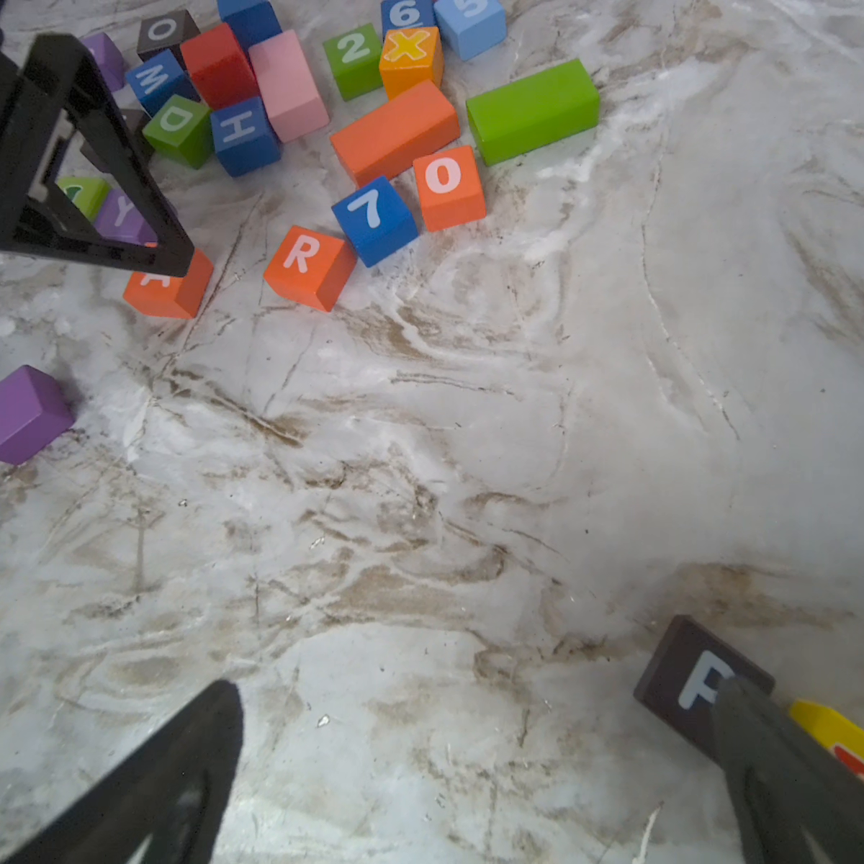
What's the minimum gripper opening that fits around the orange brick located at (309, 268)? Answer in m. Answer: I'd estimate 0.033 metres.
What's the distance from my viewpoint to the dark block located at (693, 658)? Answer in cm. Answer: The depth is 15.0 centimetres.
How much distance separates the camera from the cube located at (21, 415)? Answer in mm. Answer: That's 212 millimetres.
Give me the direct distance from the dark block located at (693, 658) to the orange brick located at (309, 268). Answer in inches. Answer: I get 8.1 inches.
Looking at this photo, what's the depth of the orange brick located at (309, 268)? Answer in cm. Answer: Roughly 21.8 centimetres from the viewpoint.
